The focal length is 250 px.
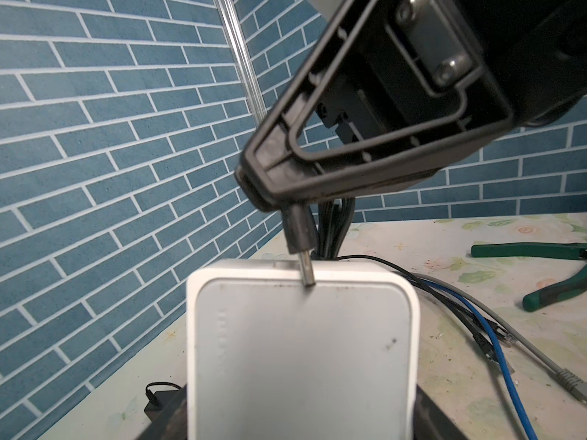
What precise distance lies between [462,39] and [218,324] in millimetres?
105

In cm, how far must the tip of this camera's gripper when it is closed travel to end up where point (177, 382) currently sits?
37.3

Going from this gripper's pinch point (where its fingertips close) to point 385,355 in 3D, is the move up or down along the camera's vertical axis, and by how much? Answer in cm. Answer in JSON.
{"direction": "up", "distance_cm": 2.2}

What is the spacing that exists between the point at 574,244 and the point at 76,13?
85.9cm

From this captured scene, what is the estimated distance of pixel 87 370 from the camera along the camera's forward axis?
0.430 m

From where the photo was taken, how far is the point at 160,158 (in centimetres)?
55.0

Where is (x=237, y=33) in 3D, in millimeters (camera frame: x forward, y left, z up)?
(715, 153, 468)

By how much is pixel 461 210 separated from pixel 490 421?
1.541 ft

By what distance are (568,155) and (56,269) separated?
35.65 inches

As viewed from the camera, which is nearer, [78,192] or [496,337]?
[496,337]

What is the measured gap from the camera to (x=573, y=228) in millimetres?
395

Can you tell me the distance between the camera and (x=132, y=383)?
0.395 m

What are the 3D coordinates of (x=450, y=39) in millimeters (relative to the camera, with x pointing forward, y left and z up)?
(76, -46, 49)

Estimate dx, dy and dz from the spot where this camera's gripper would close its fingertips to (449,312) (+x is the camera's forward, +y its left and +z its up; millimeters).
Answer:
(233, -212, -60)

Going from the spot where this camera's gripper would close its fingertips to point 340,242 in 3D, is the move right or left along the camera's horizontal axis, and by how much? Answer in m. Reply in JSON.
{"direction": "right", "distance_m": 0.019}

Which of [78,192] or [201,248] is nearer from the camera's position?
[78,192]

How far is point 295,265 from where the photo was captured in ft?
0.241

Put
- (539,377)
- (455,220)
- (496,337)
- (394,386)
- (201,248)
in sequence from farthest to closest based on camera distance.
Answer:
(201,248)
(455,220)
(496,337)
(539,377)
(394,386)

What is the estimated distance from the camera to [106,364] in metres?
0.451

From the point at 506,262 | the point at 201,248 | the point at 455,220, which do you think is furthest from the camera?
the point at 201,248

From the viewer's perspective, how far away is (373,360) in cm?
6.8

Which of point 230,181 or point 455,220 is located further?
point 230,181

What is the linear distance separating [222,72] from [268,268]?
75.3 centimetres

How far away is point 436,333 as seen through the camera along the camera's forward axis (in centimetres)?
30.2

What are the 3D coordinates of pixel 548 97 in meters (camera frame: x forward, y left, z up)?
(0.071, -0.071, 0.032)

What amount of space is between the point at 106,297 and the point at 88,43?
42.8 centimetres

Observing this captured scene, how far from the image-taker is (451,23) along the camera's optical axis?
0.248 feet
